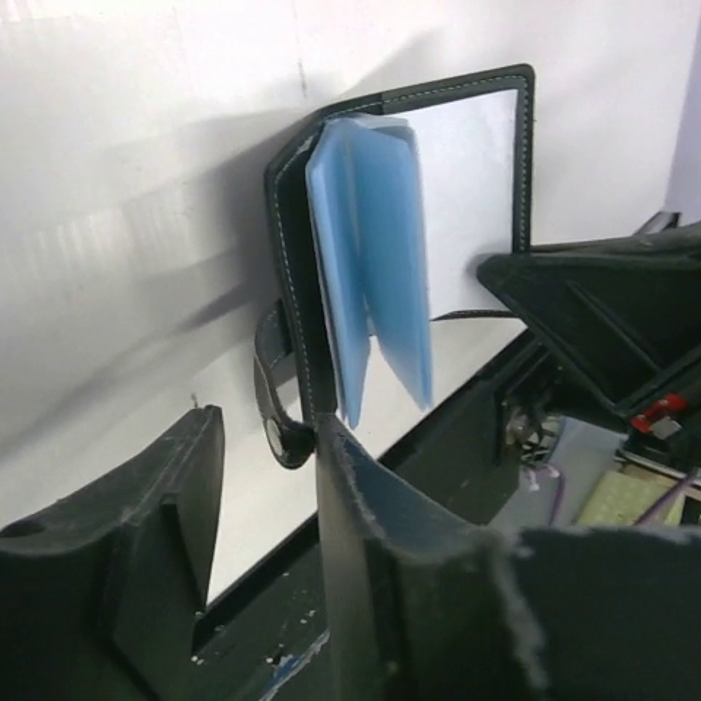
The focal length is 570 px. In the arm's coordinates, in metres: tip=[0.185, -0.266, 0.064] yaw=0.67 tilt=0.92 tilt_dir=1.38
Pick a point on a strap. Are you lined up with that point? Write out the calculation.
Strap: pixel (265, 371)
Spot straight below the gripper: (150, 363)
Gap right in the picture ≈ 0.029 m
Gap up in the picture ≈ -0.004 m
Picture right, in the arm's axes = (cos(yaw), sin(yaw)) = (cos(0.67), sin(0.67)) = (0.784, 0.621)
Picture up, in the arm's axes = (-sin(yaw), cos(yaw)) = (-0.621, 0.784)
Move = gap right × picture right + gap up × picture up = 0.029 × (0.784, 0.621) + (-0.004) × (-0.621, 0.784) = (0.025, 0.015) m
Goal = tip + move = (0.185, -0.266) + (0.025, 0.015) = (0.210, -0.251) m
Distance to move = √(0.025² + 0.015²) = 0.029 m
Lined up (within 0.02 m)? 0.029 ≥ 0.02, so no
